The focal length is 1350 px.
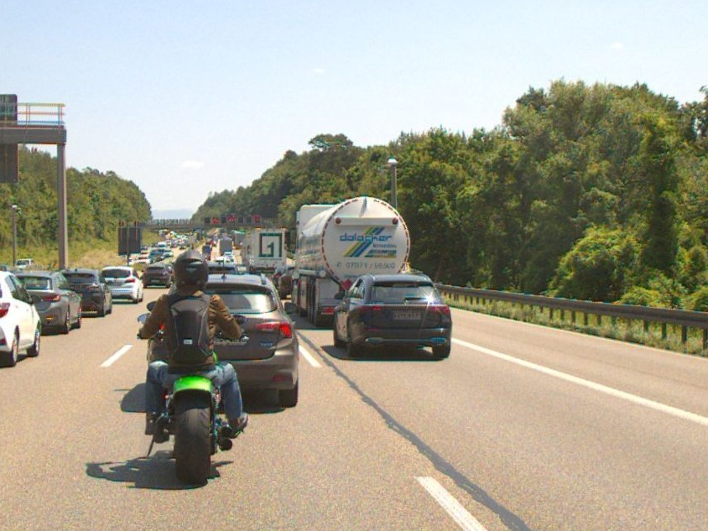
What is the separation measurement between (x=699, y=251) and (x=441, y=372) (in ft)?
173

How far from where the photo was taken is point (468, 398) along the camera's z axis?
17.0m

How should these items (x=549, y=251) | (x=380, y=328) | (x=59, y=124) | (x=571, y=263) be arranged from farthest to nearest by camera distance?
(x=549, y=251) → (x=571, y=263) → (x=59, y=124) → (x=380, y=328)

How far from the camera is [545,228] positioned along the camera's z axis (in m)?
79.1

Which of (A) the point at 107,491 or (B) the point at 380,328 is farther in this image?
(B) the point at 380,328

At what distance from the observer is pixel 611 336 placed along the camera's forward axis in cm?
3206

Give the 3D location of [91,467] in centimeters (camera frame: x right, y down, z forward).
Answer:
(-206, 152, 1055)

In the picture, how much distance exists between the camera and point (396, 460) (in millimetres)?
11274

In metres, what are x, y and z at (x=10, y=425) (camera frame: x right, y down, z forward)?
(-3.43, 1.53, 13.35)

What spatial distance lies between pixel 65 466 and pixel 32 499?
1627mm

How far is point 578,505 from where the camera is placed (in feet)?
30.0

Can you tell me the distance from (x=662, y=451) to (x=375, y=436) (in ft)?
8.61

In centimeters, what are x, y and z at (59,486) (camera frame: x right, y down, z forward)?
(-209, 150, 955)

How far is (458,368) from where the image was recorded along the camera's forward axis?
870 inches

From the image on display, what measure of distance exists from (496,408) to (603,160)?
65038 mm

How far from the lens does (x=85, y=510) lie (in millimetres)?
8686

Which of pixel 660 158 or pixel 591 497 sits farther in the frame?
pixel 660 158

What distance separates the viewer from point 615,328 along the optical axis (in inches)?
1328

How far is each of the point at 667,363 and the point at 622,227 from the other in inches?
1850

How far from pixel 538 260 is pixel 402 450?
224 ft

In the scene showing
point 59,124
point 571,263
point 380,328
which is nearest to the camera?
point 380,328

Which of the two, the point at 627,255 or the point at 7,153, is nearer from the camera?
the point at 7,153

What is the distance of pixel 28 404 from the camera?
1554 cm
